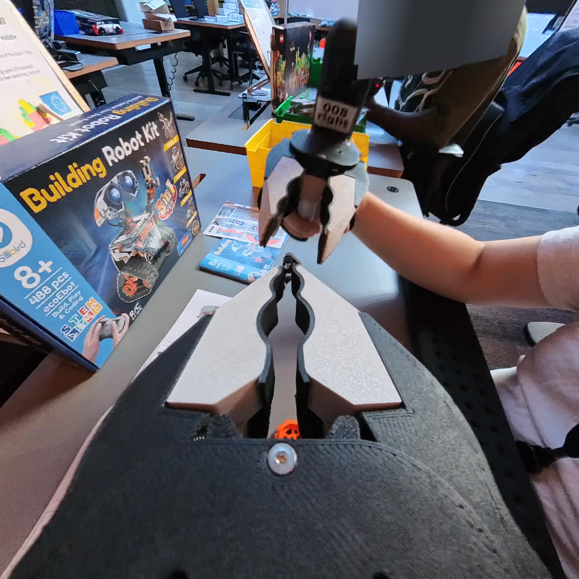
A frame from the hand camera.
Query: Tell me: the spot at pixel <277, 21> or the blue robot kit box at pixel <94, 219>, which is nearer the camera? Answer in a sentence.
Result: Weighing the spot at pixel <277, 21> against the blue robot kit box at pixel <94, 219> for camera distance, the nearer is the blue robot kit box at pixel <94, 219>.
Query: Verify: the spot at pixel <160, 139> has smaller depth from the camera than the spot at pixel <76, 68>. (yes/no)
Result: Yes.
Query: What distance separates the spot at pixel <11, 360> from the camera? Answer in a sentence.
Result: Measured from the camera, the spot at pixel <11, 360> is 31.6 centimeters away.
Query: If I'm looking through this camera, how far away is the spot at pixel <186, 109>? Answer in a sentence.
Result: The scene depth at the spot at pixel <186, 109> is 323.6 centimeters.
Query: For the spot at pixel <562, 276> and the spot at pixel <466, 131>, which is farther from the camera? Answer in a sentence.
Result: Depth comparison of the spot at pixel <562, 276> and the spot at pixel <466, 131>: the farther is the spot at pixel <466, 131>.
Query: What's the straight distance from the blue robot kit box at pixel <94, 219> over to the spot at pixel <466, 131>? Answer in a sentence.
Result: The segment joining the blue robot kit box at pixel <94, 219> and the spot at pixel <466, 131> has a length of 116.7 centimeters.
